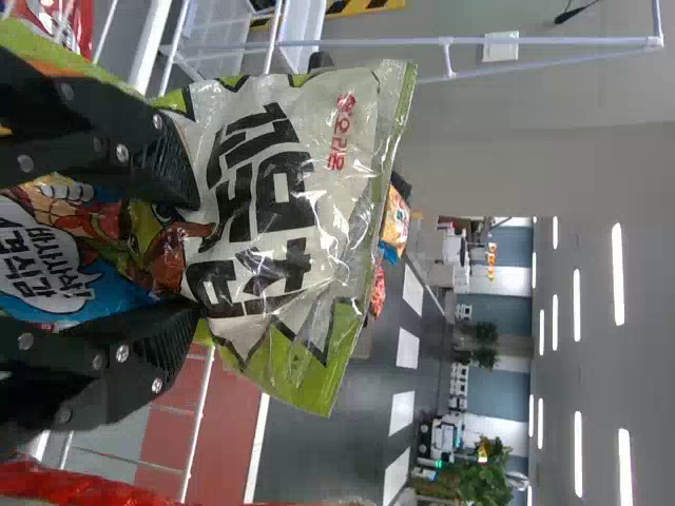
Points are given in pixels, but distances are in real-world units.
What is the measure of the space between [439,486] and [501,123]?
7.033 m

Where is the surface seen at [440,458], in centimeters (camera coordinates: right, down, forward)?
(178.4, 378.5, 751.1)

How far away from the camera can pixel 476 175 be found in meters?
1.666

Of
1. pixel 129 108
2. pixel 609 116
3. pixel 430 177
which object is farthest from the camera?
pixel 430 177

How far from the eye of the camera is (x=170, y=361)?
6.05 inches

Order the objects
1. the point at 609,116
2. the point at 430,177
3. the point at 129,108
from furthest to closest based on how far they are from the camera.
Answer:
1. the point at 430,177
2. the point at 609,116
3. the point at 129,108

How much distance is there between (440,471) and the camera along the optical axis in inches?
282.25

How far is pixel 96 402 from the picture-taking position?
0.123 m

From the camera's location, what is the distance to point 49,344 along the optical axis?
0.108 metres

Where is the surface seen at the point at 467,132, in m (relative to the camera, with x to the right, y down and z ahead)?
(0.436, -0.412, 1.440)

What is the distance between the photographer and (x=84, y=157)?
116mm

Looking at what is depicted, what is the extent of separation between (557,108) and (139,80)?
140.7 cm

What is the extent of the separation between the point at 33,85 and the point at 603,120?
1551 mm

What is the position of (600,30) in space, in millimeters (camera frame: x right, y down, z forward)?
(845, -724, 1347)

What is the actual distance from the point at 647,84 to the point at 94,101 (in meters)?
1.609

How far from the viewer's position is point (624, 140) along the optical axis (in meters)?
1.365

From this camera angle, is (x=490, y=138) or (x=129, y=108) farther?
(x=490, y=138)

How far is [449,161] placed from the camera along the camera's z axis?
5.218 feet

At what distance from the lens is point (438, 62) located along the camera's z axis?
1.452 m

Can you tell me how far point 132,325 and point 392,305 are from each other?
17.566ft

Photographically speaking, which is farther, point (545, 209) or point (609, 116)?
point (545, 209)

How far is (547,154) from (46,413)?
164.7cm

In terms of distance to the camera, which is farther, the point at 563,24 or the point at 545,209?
the point at 545,209
